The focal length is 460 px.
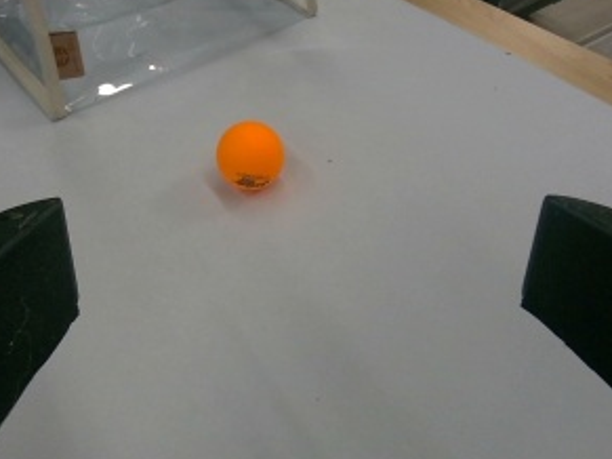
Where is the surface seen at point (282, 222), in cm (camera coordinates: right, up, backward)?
(-1.4, 0.4, -26.3)

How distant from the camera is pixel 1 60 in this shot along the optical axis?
35.7 centimetres

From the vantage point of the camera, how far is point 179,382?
0.202 meters

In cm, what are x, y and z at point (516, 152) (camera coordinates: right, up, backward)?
(13.7, 5.1, -31.1)

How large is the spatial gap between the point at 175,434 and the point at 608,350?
165 mm

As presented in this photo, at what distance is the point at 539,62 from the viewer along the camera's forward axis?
40.1cm

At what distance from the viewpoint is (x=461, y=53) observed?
38.3 cm

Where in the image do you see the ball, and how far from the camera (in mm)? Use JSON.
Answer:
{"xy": [251, 156], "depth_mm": 251}

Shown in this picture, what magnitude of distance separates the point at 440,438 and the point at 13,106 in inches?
13.70

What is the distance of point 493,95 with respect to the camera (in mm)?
349

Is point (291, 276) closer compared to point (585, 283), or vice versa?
point (585, 283)

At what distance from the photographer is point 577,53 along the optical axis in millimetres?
421

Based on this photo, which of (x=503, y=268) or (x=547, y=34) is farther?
(x=547, y=34)

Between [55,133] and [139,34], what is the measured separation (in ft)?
0.456

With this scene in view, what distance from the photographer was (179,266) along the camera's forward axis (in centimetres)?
24.0

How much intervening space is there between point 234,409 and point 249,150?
5.26 inches

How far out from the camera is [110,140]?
30.0 centimetres
